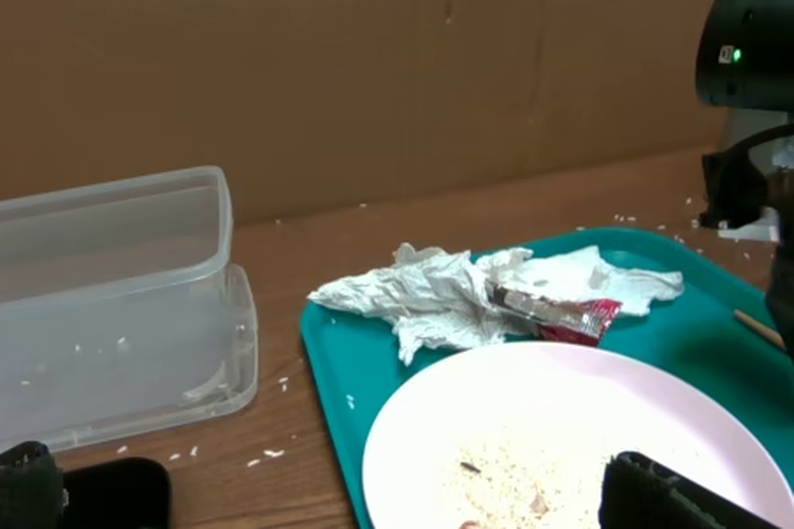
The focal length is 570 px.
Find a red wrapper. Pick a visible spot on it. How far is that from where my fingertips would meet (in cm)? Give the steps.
Where the fingertips would meet: at (326, 474), depth ≈ 9.5 cm
Red wrapper: at (554, 313), depth ≈ 35.0 cm
Forward = object depth - fingertip depth = 35.0 - 9.5 = 25.5 cm
Right of the fingertips ≈ 13.7 cm
Down from the fingertips ≈ -0.9 cm
Straight-line distance = √(forward² + right² + down²) = √(25.5² + 13.7² + (-0.9)²) = 29.0 cm
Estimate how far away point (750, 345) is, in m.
0.356
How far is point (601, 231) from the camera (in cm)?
47.3
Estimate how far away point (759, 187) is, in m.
0.296
